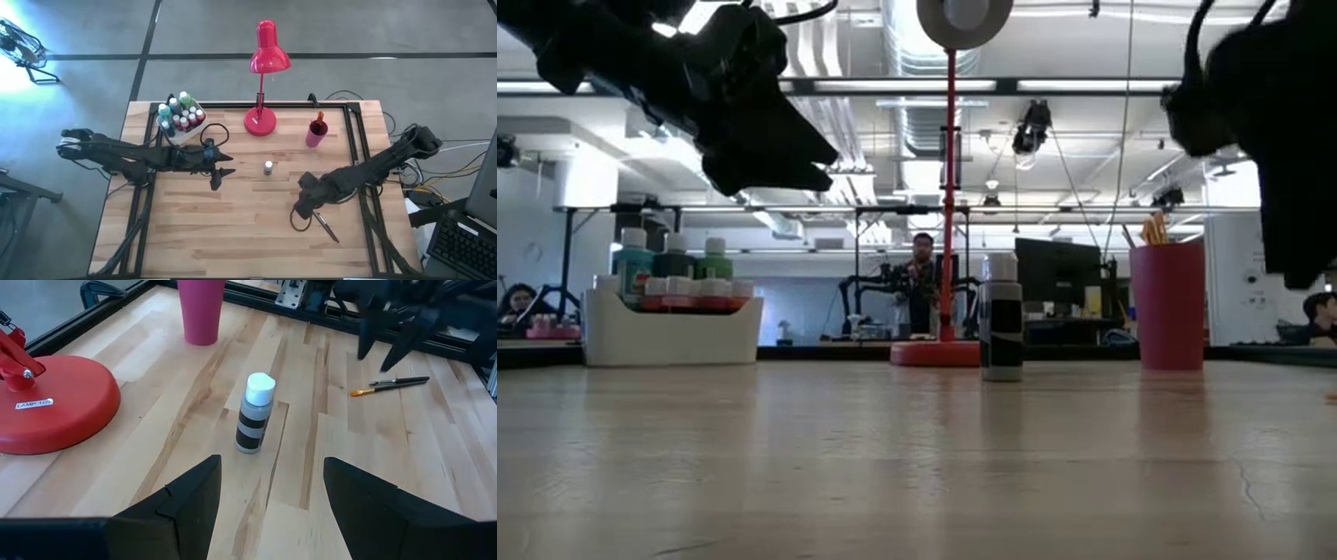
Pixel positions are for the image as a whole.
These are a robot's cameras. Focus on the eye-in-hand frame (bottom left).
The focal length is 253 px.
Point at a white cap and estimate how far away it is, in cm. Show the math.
Pixel: (260, 389)
Endpoints: (257, 405), (263, 373)
Size in pixels = √((263 − 257)² + (405 − 373)²) = 33 px
Real size ≈ 3.2 cm
Depth = focal length × real size ÷ size in pixels = 253 × 3.2 ÷ 33 = 24.5 cm
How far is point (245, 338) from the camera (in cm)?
47.3
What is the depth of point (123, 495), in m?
0.248
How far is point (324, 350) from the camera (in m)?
0.485
